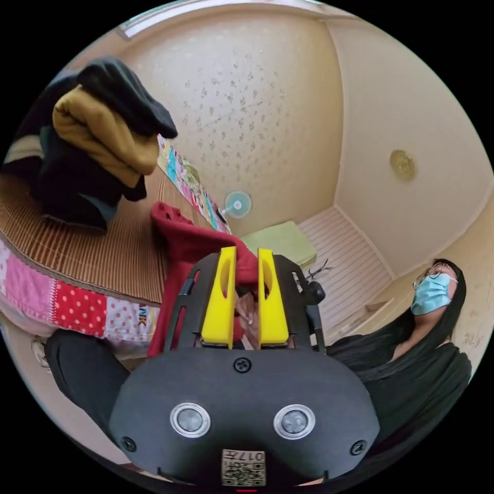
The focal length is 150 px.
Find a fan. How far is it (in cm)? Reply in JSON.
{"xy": [237, 203], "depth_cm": 168.7}
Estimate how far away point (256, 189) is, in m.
1.913
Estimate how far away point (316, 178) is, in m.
2.094
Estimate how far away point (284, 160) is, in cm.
168.4
